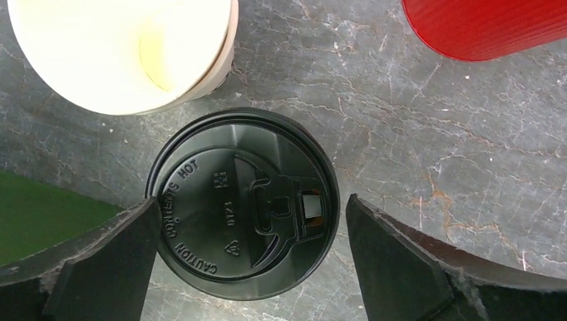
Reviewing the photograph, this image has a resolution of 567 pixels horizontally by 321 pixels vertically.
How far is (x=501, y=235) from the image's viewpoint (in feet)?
0.930

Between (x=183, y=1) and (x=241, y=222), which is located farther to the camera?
(x=183, y=1)

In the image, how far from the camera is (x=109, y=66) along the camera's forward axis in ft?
0.577

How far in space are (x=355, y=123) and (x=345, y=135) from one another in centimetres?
1.1

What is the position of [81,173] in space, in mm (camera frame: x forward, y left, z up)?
(268, 157, -10)

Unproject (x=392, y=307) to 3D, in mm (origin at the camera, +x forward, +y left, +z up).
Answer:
(99, -29, -40)

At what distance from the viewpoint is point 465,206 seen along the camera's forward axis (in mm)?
280

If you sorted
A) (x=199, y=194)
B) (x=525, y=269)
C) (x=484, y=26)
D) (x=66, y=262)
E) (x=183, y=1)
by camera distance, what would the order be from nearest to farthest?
(x=66, y=262) < (x=199, y=194) < (x=484, y=26) < (x=183, y=1) < (x=525, y=269)

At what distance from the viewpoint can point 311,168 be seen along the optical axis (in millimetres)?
150

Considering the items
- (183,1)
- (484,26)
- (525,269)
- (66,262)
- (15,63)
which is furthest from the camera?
(525,269)

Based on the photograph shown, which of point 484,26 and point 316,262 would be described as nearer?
point 316,262

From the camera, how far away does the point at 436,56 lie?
267mm

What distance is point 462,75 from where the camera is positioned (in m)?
0.269

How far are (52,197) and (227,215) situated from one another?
182 mm

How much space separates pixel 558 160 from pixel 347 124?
0.158 m

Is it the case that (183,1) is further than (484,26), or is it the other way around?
(183,1)

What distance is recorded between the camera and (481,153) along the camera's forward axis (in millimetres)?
276

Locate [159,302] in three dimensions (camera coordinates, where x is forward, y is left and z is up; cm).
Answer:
(28.1, 10.1, -11.5)

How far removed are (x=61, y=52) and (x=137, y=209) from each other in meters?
0.074

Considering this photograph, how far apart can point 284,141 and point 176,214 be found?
0.187 ft

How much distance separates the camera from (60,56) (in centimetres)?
14.0

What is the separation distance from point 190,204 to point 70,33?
0.295ft

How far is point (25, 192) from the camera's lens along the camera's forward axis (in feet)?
0.821
